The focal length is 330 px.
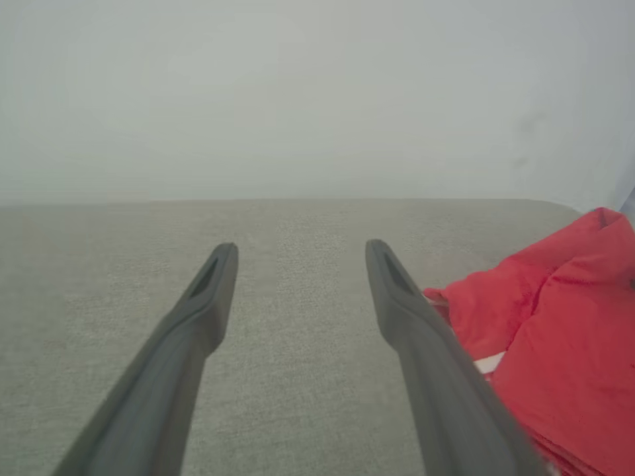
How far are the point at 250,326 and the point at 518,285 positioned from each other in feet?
0.81

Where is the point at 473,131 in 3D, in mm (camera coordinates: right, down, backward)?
(348, -238, -707)

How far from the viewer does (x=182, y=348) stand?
0.223 ft

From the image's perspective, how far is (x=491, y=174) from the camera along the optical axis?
785mm

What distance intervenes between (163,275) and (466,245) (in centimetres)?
34.0

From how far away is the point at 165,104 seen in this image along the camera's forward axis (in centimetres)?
52.2

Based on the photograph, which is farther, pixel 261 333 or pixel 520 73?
pixel 520 73

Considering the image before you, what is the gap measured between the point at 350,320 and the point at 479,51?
631mm

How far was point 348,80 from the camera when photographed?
0.58 metres

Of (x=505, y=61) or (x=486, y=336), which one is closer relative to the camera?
(x=486, y=336)

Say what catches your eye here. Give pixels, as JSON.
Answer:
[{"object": "garment", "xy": [589, 370]}]

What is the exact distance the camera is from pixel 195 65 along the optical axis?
1.655ft

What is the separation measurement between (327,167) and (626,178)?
963 mm

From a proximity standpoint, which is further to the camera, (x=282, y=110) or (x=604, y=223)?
(x=282, y=110)

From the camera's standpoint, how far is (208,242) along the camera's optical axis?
0.34 m

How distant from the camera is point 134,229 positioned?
0.35 m

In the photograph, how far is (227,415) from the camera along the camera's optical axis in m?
0.20

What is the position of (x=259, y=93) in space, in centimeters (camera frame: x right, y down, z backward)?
(-9.9, -25.0, -55.0)
